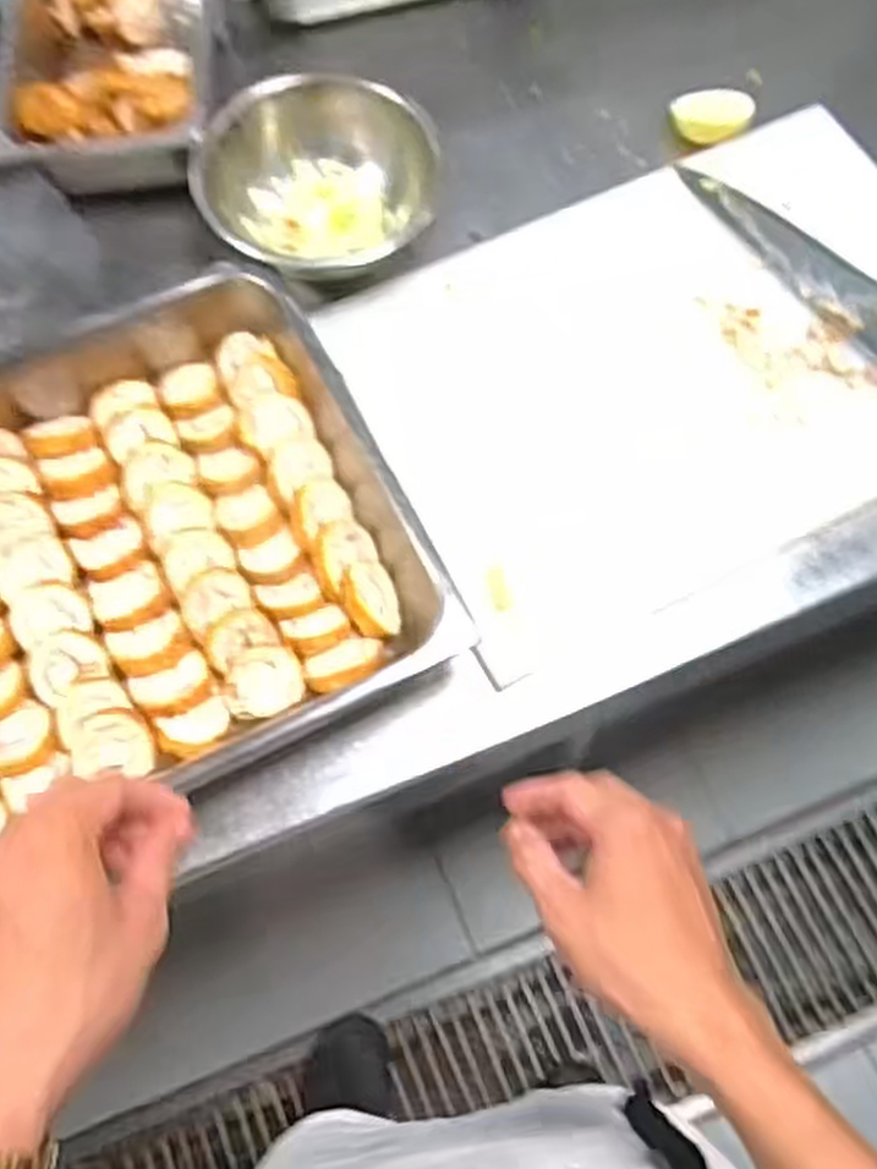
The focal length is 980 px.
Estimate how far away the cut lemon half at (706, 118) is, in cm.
77.1
